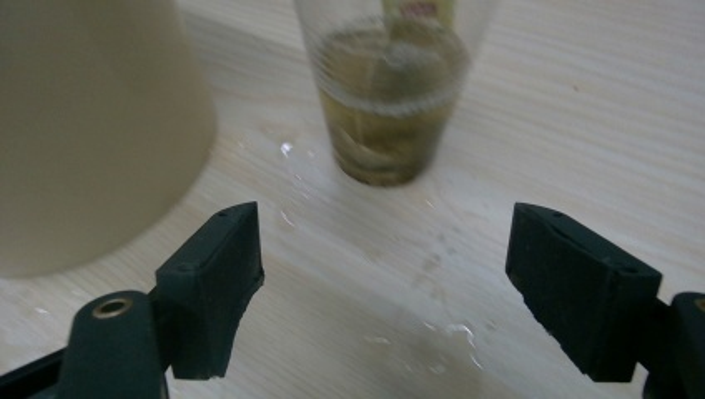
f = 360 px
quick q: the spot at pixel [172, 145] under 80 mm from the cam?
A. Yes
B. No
B
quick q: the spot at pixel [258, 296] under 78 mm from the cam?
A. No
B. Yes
A
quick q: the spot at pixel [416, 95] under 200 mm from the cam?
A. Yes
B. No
A
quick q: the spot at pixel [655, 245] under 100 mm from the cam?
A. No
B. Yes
A
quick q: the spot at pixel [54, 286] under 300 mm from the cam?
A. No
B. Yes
B
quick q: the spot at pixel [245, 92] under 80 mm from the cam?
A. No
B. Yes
A
